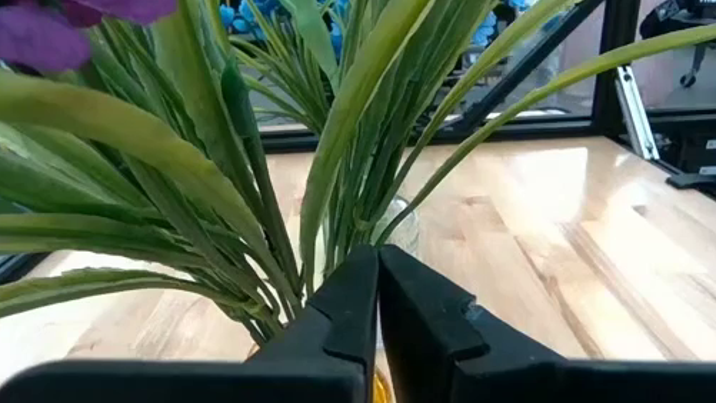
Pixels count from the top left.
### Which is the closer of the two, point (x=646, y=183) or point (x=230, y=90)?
point (x=230, y=90)

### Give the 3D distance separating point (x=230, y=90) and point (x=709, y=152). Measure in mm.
874

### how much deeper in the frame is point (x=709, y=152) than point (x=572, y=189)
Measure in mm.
207

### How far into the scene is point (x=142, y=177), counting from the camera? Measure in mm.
78

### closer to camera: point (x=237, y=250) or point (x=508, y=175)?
point (x=237, y=250)

